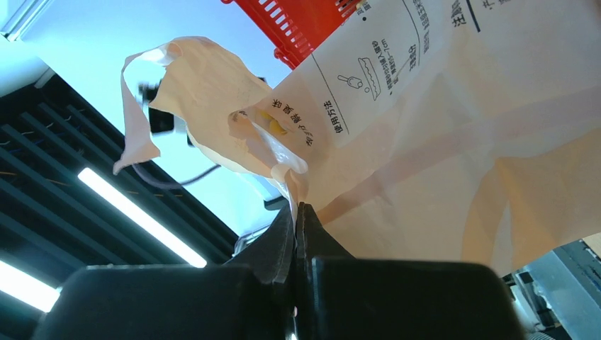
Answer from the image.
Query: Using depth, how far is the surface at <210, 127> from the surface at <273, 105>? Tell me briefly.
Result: roughly 3.3 cm
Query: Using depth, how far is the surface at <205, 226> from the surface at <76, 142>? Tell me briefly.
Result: roughly 112.9 cm
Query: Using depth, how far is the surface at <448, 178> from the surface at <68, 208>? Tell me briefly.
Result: roughly 248.3 cm
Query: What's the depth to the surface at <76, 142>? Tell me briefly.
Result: The surface at <76, 142> sits about 223.7 cm away.
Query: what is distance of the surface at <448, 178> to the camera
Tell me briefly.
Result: The depth is 13.3 cm.
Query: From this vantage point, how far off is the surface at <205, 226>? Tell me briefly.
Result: It's about 240.2 cm away.
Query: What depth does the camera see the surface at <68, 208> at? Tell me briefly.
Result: Estimated at 201.4 cm.
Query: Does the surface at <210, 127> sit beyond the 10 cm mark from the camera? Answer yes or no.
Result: yes
